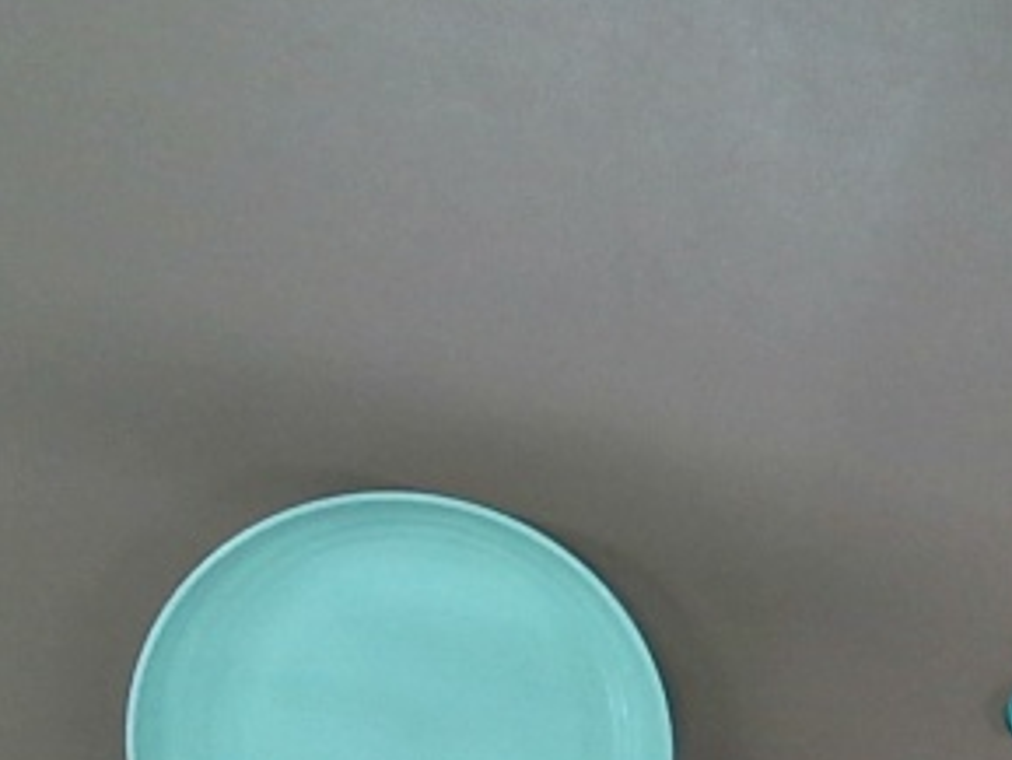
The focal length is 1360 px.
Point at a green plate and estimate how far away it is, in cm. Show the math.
Pixel: (404, 719)
Opposite edges: (127, 749), (670, 749)
Size in the image = 670 - 127 = 543 px
Real size ≈ 19.7 cm
Depth = focal length · real size / size in the image = 1360 · 19.7 / 543 = 49.3 cm
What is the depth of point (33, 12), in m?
0.455
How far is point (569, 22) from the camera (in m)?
0.456
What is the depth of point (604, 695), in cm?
50.2
